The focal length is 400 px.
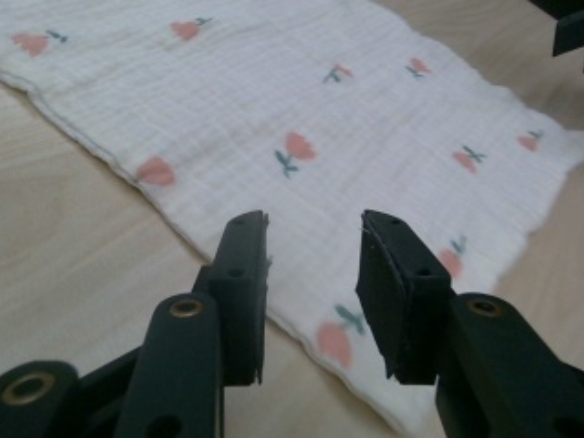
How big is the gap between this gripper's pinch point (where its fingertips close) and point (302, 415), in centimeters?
6.0

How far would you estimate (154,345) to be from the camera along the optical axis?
0.200ft

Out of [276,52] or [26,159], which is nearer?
[26,159]

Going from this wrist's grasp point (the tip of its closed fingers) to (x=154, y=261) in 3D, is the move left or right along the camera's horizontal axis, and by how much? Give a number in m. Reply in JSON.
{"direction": "left", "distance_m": 0.056}

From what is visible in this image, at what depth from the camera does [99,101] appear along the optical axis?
0.175 meters

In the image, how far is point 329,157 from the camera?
8.06 inches

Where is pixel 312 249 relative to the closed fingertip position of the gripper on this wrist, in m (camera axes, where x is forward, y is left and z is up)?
(0.055, -0.003, -0.006)

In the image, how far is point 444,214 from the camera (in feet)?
0.687

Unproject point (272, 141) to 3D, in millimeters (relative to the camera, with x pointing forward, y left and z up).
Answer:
(198, 10, 39)

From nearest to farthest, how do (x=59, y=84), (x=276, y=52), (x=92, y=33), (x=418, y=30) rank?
1. (x=59, y=84)
2. (x=92, y=33)
3. (x=276, y=52)
4. (x=418, y=30)

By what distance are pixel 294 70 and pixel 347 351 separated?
0.168 meters

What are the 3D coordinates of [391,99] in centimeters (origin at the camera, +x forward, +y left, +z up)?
(25.7, -6.4, 7.7)

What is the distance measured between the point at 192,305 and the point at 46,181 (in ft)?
0.359

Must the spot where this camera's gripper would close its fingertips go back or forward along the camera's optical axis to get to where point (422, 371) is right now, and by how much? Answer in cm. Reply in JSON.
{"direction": "back", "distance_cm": 3.5}

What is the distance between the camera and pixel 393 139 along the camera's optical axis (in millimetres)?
232

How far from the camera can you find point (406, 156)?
227 mm

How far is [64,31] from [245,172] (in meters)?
0.119

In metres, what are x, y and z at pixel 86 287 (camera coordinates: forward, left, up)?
(0.128, 0.069, -0.023)

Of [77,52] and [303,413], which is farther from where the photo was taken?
[77,52]

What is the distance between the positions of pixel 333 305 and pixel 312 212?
0.045 meters

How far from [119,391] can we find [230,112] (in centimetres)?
16.0

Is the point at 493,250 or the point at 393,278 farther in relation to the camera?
the point at 493,250

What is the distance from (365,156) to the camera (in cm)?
21.5

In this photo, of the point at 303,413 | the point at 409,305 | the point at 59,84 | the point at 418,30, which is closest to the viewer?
the point at 409,305

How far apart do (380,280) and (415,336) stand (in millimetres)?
14

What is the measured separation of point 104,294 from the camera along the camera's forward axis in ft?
0.423

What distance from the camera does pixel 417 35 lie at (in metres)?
0.326
